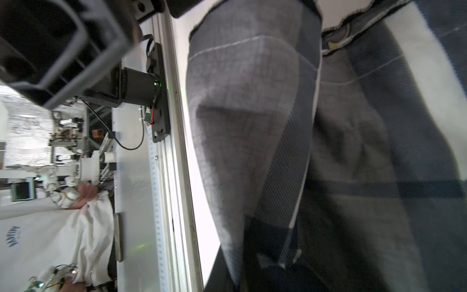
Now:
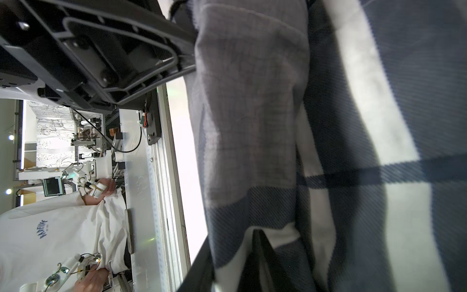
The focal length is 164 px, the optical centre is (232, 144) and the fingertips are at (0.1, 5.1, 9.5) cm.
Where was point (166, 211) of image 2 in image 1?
[172, 211]
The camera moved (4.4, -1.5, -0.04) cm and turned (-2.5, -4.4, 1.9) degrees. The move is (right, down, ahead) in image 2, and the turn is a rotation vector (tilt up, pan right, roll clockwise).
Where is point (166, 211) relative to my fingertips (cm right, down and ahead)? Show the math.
Match in image 1: (172, 211)
Lens distortion: small
With the camera's turn undone = (172, 211) rotated by (2.5, 4.4, -1.9) degrees = (189, 203)
Shift in x = 189 - 166 = 23 px
Pixels from centre = 189 - 232 = -43 px
Depth = (focal length · move right - pixels from centre · move ahead) / shift = (164 · 4.4 - (-43) · (-0.04)) / 23 = (721.6 - 1.72) / 23 = 719.88 / 23 = 31.3 cm
Right of the camera ≈ -12.6 cm
Down from the camera ≈ 11.8 cm
Offset = (right, down, depth) - fingertips = (-12.6, 11.8, 31.3) - (0.1, 5.1, 9.5) = (-12.7, 6.7, 21.8) cm
Would closing now pinch that exact spot? no
